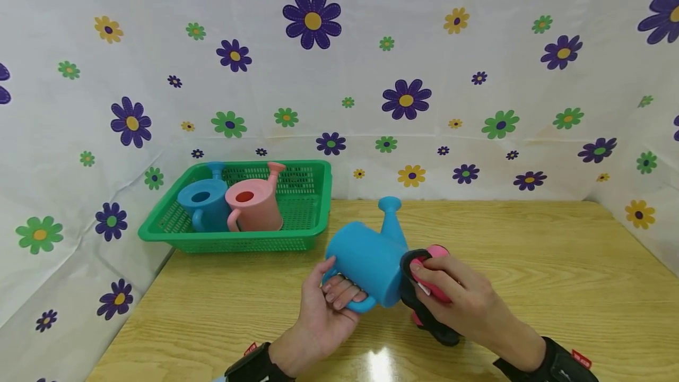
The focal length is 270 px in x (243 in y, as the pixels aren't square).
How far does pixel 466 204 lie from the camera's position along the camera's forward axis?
0.686 metres

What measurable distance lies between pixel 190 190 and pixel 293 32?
1.296ft

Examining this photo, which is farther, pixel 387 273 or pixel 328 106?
pixel 328 106

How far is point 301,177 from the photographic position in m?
0.691

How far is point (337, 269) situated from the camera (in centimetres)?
42.2

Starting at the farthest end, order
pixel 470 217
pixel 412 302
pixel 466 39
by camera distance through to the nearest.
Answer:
pixel 470 217, pixel 466 39, pixel 412 302

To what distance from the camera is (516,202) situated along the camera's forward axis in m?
0.688

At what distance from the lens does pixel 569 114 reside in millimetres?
544

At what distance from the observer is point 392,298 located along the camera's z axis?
1.203ft

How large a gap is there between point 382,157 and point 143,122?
0.508m

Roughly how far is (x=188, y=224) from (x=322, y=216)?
0.320 meters

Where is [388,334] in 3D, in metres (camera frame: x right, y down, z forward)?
(0.061, 0.257, 0.436)

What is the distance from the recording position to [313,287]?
0.369m

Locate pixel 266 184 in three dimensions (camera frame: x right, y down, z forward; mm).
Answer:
(-177, -14, 566)

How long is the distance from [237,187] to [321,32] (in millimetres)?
362

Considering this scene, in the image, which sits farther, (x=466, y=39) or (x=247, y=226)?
(x=247, y=226)

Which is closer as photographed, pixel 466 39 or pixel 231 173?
pixel 466 39

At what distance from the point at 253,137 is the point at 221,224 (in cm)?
23.0

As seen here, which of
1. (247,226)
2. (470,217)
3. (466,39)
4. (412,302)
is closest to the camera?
(412,302)

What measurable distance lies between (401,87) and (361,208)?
0.319 metres

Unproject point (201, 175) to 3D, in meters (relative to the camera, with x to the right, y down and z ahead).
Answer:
(-0.354, -0.041, 0.641)

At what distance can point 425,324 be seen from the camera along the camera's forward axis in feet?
1.219

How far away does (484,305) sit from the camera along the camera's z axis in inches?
11.59
